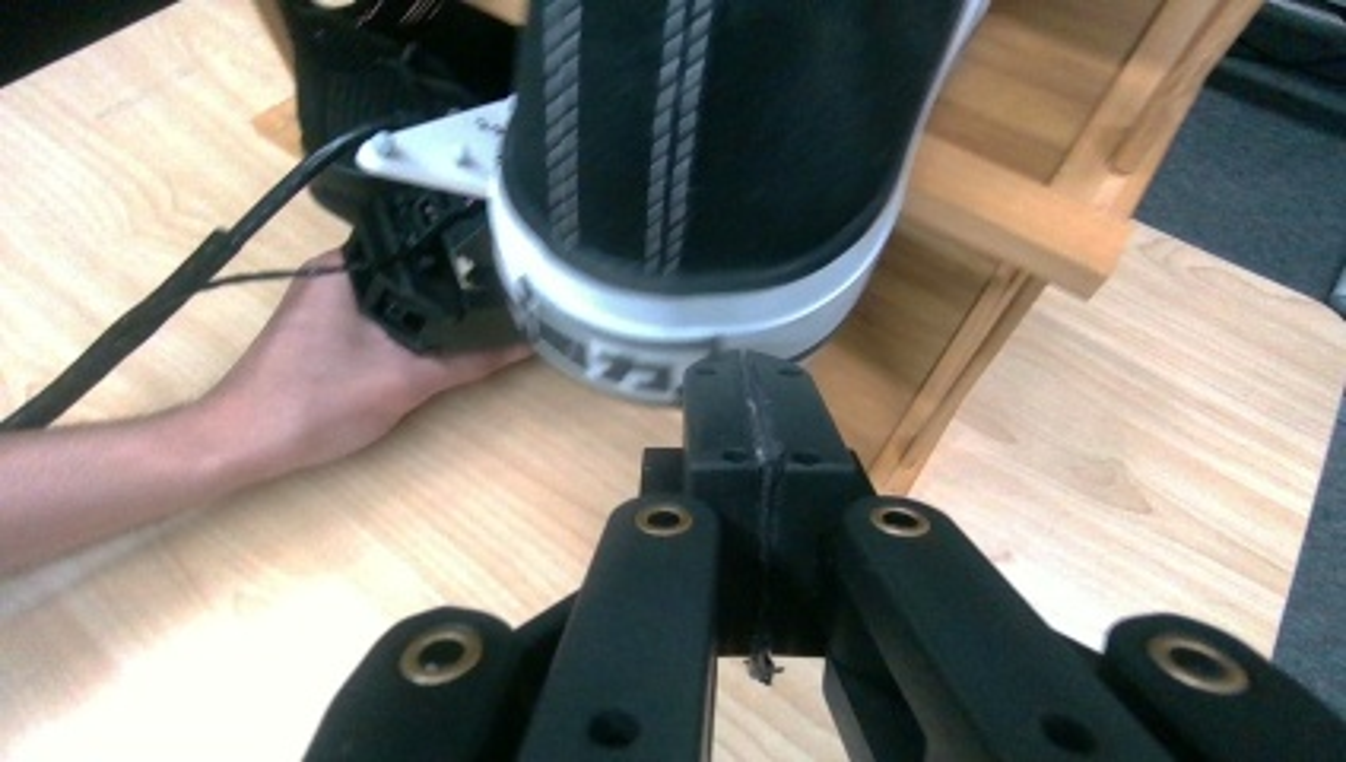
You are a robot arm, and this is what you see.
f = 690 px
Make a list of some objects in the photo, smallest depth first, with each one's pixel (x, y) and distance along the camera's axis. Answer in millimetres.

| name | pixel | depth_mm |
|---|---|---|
| black and white shoe | [668, 185] | 129 |
| wooden shelf | [1039, 150] | 183 |

